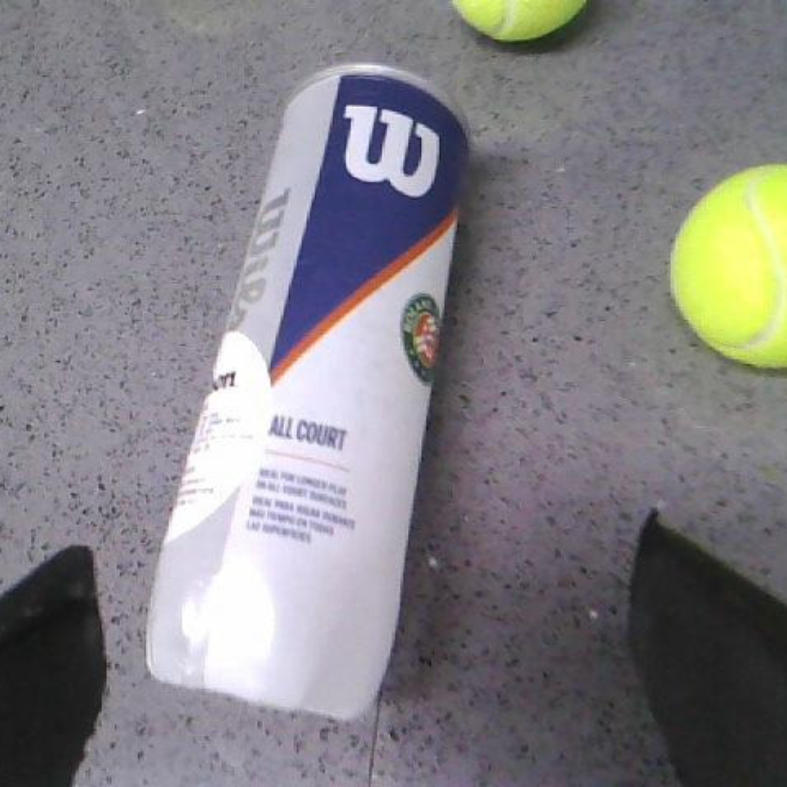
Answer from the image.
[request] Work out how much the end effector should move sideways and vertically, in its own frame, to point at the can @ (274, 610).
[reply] To center the can @ (274, 610) on the tool axis, the gripper moves 0.024 m to the left and 0.065 m down.
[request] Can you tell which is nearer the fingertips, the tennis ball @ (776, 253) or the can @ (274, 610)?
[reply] Checking the tennis ball @ (776, 253) against the can, the one nearer my gripper is the can.
